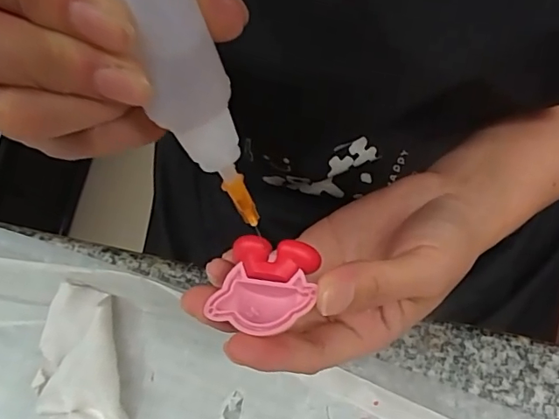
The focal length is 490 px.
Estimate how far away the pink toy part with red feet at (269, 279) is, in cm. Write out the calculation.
Endpoints: (206, 301), (316, 301)
Real size ≈ 3.8 cm
Apparent size = 316 − 206 = 110 px
Distance = focal length × real size ÷ apparent size = 490 × 3.8 ÷ 110 = 16.9 cm
